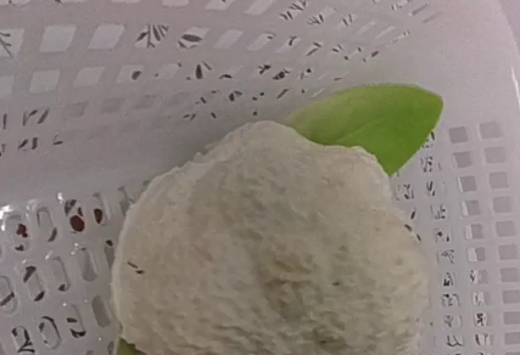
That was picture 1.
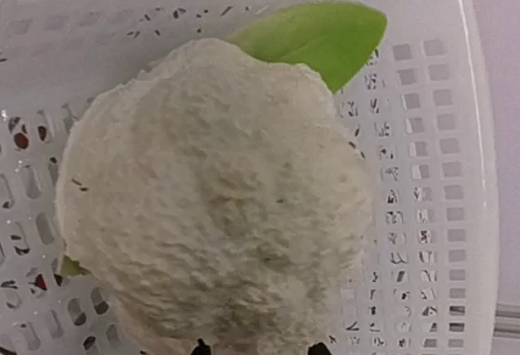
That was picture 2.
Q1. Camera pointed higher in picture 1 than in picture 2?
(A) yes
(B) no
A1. (A)

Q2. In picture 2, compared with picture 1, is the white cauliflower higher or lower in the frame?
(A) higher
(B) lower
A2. (A)

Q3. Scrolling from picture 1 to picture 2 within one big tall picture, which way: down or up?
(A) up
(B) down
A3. (B)

